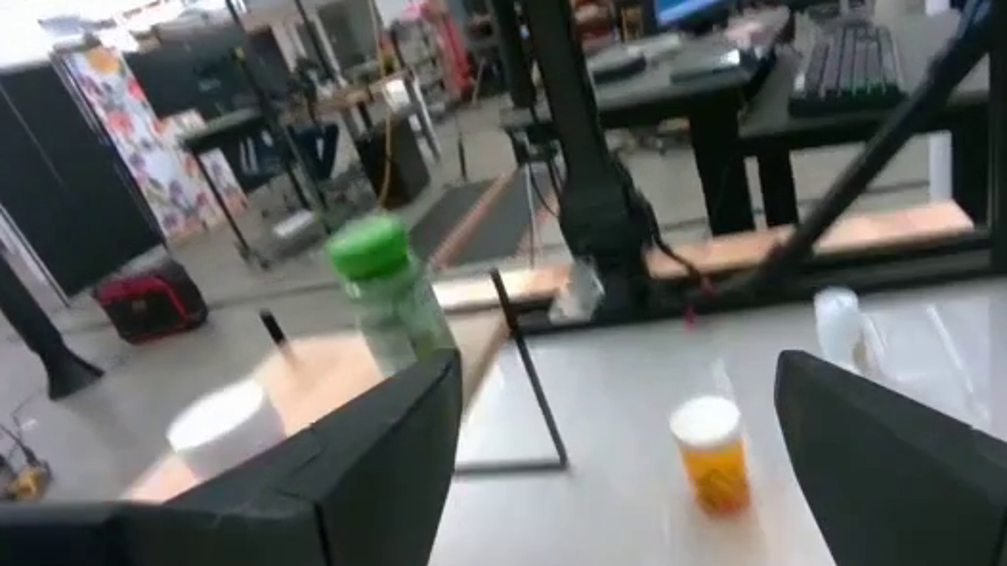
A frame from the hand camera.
**Shifting my gaze from the white cap @ x=706, y=421 to the green cap @ x=365, y=249 in this shot, do my eyes move left or right?**
left

**Spin the picture half a turn in its own plane. Which side of the white cap @ x=706, y=421 is the green cap @ x=365, y=249 on then, left or right?**
right

